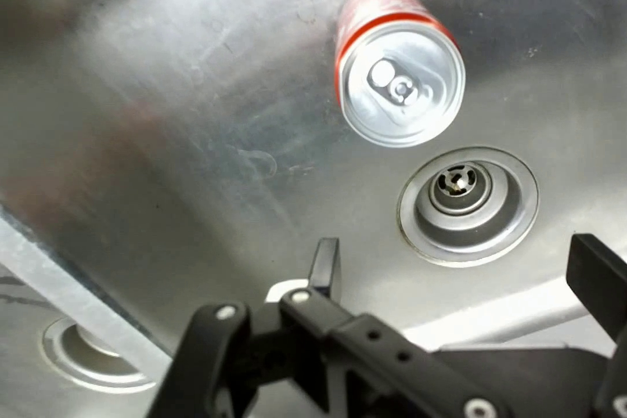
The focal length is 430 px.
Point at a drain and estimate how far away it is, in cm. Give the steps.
Position in the image: (469, 195)
Endpoints: (401, 229), (535, 184)
Size in the image = √((535 − 401)² + (229 − 184)²) = 141 px
True size ≈ 10.9 cm
Distance = focal length × true size ÷ size in the image = 430 × 10.9 ÷ 141 = 33.2 cm
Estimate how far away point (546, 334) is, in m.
0.399
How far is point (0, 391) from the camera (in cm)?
43.6
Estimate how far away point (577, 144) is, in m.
0.305
